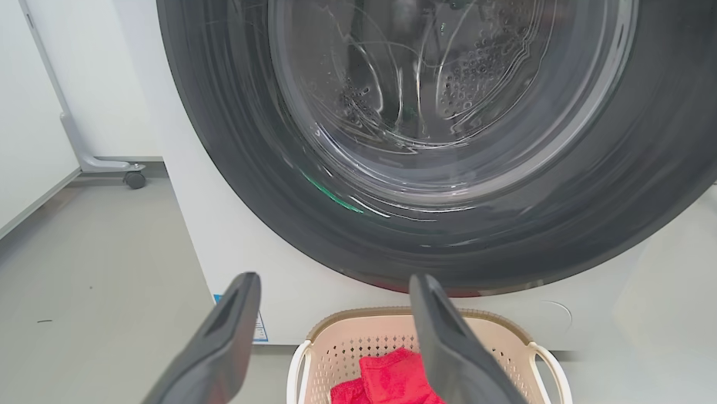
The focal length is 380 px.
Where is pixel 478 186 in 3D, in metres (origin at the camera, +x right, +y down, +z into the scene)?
(0.135, -0.015, 0.438)

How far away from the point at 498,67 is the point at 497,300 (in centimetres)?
29.7

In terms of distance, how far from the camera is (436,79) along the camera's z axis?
0.421 meters

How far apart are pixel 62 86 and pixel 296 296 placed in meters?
1.049

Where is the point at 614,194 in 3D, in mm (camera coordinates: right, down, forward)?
(249, -6, 377)

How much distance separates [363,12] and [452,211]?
22.0 centimetres

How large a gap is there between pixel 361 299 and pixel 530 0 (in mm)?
388

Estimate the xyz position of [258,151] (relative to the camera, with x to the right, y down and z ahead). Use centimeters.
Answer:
(-10.5, -5.1, 39.7)

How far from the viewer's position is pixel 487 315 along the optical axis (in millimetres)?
485

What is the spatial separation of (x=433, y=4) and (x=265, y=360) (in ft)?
1.797

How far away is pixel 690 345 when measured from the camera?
0.619 m

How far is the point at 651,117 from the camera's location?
0.347 m

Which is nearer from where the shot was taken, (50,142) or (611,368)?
(611,368)

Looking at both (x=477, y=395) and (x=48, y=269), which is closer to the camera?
(x=477, y=395)

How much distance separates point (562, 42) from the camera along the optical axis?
38.0 cm

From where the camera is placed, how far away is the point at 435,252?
1.410 ft

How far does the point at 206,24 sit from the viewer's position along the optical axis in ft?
1.133

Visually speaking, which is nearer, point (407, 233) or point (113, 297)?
point (407, 233)

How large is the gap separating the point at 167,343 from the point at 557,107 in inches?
26.72

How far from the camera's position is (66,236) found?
941 millimetres

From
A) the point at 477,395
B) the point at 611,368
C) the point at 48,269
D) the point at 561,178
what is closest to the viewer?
the point at 477,395

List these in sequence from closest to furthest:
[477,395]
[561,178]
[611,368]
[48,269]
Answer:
1. [477,395]
2. [561,178]
3. [611,368]
4. [48,269]

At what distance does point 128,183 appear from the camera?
3.898 feet
